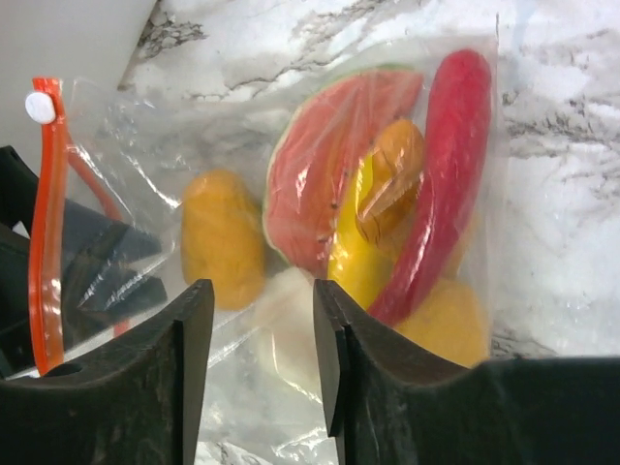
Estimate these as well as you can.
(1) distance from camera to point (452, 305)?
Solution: ~0.204 m.
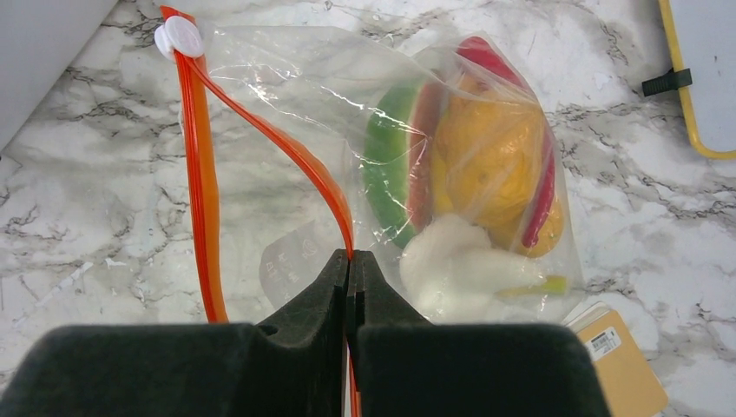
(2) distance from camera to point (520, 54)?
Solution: ~0.322 m.
